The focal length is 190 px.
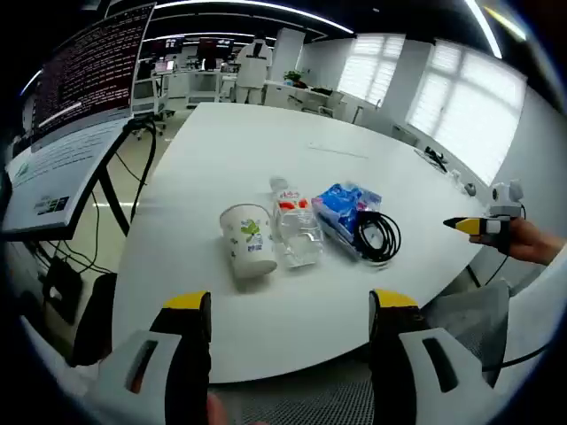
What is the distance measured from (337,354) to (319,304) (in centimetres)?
7.7

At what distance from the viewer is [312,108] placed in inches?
132.07

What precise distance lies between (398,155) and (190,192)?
1.146 m

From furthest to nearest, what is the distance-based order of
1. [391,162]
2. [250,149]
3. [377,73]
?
[377,73] > [391,162] > [250,149]

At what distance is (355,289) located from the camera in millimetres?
257

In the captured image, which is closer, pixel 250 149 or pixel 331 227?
pixel 331 227

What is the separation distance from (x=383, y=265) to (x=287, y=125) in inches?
27.97

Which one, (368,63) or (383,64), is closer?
(383,64)

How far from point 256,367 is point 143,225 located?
27.1 centimetres

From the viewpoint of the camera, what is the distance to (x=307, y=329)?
7.84 inches

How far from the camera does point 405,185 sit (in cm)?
63.5

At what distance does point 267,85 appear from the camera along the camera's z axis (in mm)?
2596

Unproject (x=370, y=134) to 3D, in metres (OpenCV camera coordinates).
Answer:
(0.603, -0.578, 1.219)

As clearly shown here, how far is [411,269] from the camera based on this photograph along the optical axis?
12.24 inches

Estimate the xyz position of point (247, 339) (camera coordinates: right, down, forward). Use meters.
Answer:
(-0.048, 0.147, 0.175)

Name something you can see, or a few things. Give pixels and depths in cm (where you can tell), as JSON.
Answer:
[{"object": "white table", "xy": [266, 142], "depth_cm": 58.3}, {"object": "standing person", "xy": [254, 60], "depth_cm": 198.1}, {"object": "blue packet", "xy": [344, 209]}, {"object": "clear plastic bottle", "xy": [295, 227]}, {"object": "coiled black cable", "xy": [379, 235]}, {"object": "paper cup", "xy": [249, 239], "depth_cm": 21.3}]

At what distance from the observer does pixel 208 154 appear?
0.446 m

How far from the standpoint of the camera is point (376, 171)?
644mm
